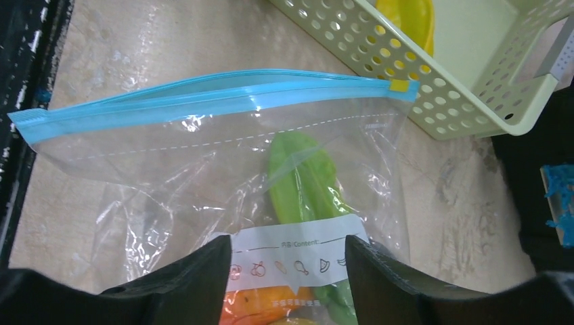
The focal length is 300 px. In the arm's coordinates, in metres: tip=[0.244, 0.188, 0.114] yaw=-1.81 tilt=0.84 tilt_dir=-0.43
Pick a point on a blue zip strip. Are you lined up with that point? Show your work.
Blue zip strip: pixel (42, 124)
Spot straight below the gripper: (272, 227)
Error right in the image: about -0.120 m
Error up in the image: about 0.056 m
Image right, in the arm's axes = (cos(yaw), sin(yaw)) = (cos(-1.81), sin(-1.81)) = (-0.237, -0.972)
Image up, in the arm's axes = (-sin(yaw), cos(yaw)) = (0.972, -0.237)
Move = error right * image right + error up * image up = -0.120 * (-0.237, -0.972) + 0.056 * (0.972, -0.237) = (0.083, 0.103) m
Goal = tip + move = (0.244, 0.188) + (0.083, 0.103) = (0.327, 0.291) m
Distance to move = sqrt(0.083^2 + 0.103^2) = 0.132 m
Lined up (within 0.02 m)? 0.132 >= 0.02, so no
